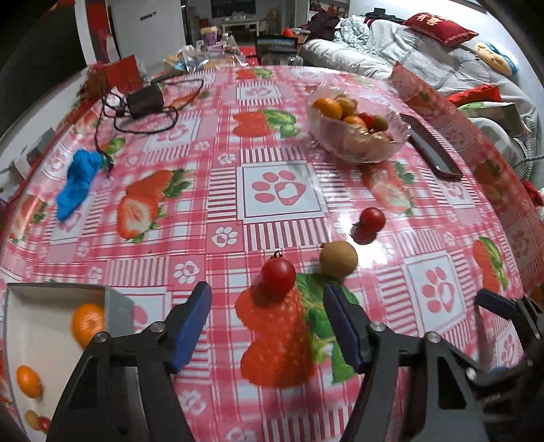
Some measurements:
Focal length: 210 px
[request] what is distance of the brown round fruit @ (338, 259) to the camera
Use millimeters. A rough figure will do.
[reply] 126 mm.
[request] If you measured from the camera, how much farther would point (104, 148) be than point (146, 198)? Use millimeters. A rough figure will do.
[reply] 60 mm.
[request] depth check: point (339, 396) vs point (386, 183), which is farther
[reply] Point (386, 183).
[request] Find the distance between point (418, 123) and the camera. Use millimeters. A rough figure will do.
[reply] 266 mm.
